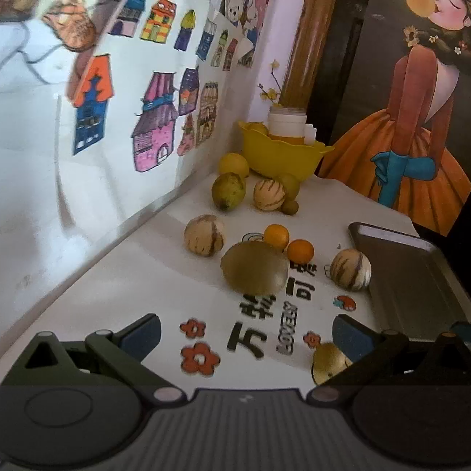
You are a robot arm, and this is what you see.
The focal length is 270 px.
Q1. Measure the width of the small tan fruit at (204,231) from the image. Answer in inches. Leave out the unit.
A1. 1.7

